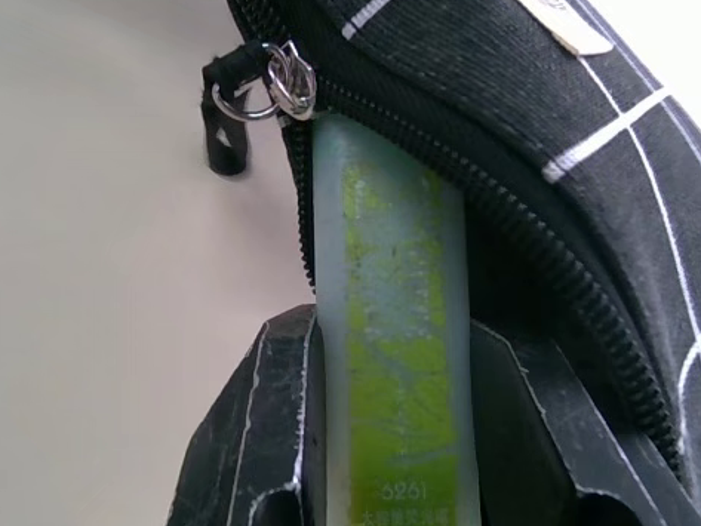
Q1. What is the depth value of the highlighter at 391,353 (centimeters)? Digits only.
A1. 8.5

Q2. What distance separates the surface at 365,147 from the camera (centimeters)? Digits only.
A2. 8.9

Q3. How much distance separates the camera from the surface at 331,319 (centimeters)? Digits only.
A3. 8.8

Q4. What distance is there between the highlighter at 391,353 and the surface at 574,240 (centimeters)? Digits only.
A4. 2.9

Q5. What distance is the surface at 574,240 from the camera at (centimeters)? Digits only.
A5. 7.6

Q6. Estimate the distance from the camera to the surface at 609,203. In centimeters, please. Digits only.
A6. 8.0

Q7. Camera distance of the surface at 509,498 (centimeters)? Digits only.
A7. 7.2

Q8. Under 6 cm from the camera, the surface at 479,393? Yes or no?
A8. No.

